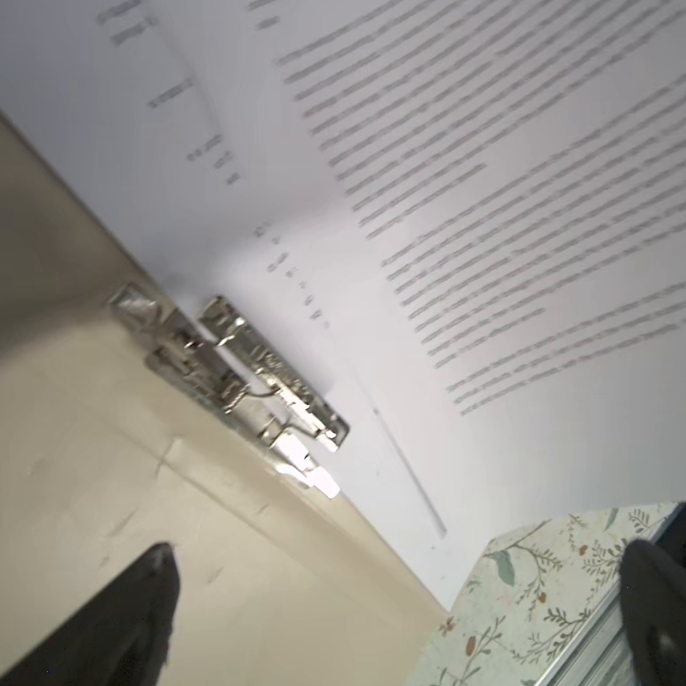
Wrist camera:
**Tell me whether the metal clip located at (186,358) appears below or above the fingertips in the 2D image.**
The metal clip located at (186,358) appears above the fingertips in the 2D image.

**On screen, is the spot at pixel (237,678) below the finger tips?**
Yes.

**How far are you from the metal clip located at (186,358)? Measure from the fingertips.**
I estimate 4.2 inches.

